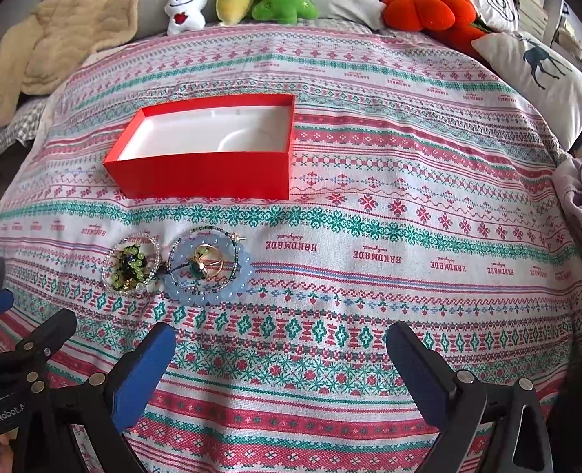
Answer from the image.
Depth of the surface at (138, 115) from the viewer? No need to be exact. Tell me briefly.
About 225 mm from the camera.

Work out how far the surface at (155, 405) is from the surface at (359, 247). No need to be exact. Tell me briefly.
Somewhere around 203 mm.

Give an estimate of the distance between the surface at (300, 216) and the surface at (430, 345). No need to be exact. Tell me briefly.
About 150 mm.

